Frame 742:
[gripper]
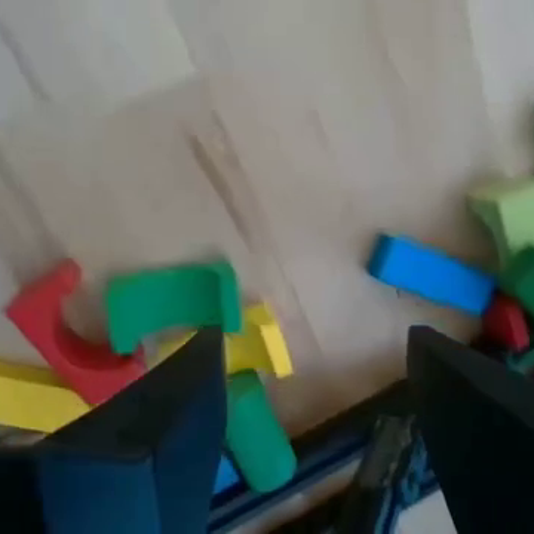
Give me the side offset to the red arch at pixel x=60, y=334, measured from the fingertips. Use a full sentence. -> Taken left-right from the claw, the red arch at pixel x=60, y=334 is located 0.12m to the left.
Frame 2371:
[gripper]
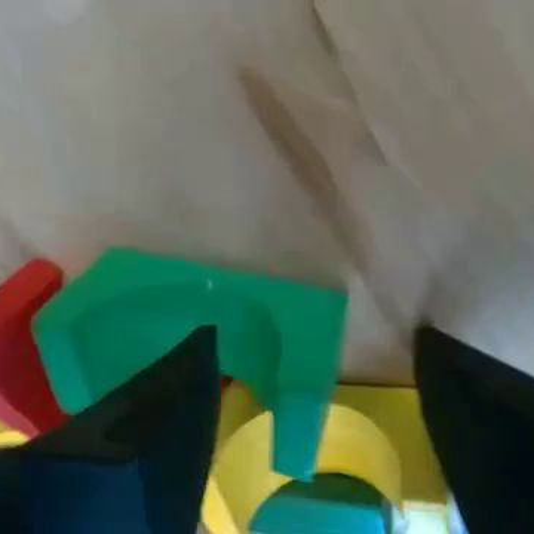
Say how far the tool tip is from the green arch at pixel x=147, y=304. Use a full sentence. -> Distance from the claw tips to the green arch at pixel x=147, y=304 is estimated at 0.04m.
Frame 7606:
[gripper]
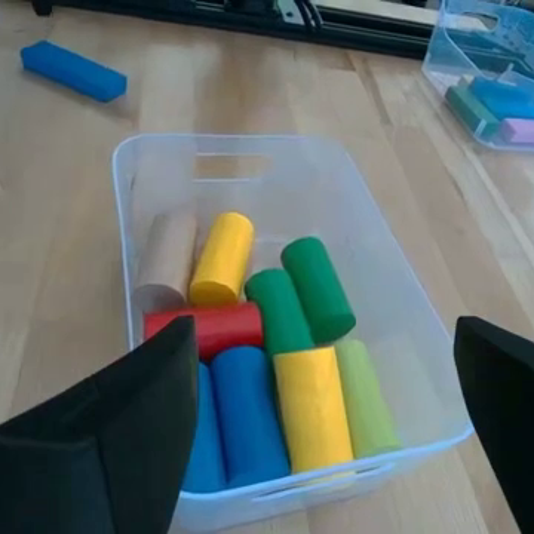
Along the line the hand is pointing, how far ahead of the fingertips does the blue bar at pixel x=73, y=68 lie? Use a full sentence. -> The blue bar at pixel x=73, y=68 lies ahead of the gripper tips, along the gripper axis, by 0.36m.
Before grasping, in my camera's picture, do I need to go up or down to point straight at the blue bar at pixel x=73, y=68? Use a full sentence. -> In the camera picture, the jaws need to travel toward the blue bar at pixel x=73, y=68 by going up.
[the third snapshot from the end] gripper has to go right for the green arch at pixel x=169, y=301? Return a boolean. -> false
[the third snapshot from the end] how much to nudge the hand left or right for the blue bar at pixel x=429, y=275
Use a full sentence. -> The off-center distance of the blue bar at pixel x=429, y=275 from the gripper centerline is 0.07m to the right.
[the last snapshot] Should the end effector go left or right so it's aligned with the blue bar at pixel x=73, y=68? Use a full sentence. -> The blue bar at pixel x=73, y=68 lies to the gripper's left.
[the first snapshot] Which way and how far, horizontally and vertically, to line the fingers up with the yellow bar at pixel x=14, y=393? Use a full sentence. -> Lining the jaws up with the yellow bar at pixel x=14, y=393 requires a translation of 0.14m to the left and 0.08m down.
